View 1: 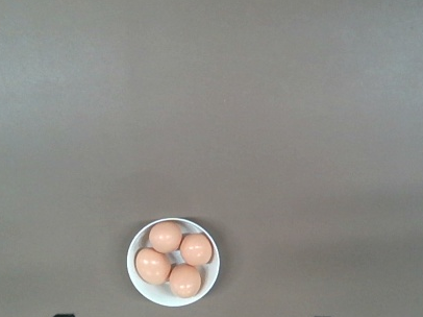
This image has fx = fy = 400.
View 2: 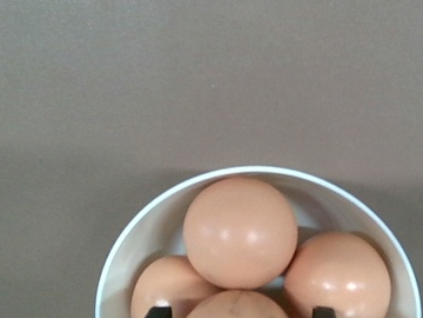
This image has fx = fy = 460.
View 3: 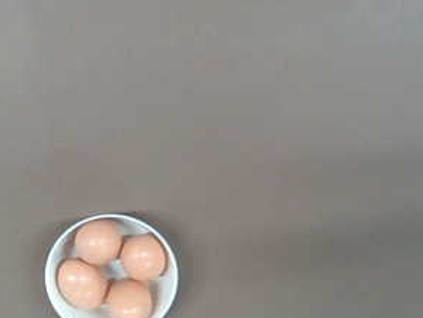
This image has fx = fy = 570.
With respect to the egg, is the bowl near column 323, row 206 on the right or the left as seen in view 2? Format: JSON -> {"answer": "right"}
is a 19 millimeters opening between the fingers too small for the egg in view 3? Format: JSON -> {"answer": true}
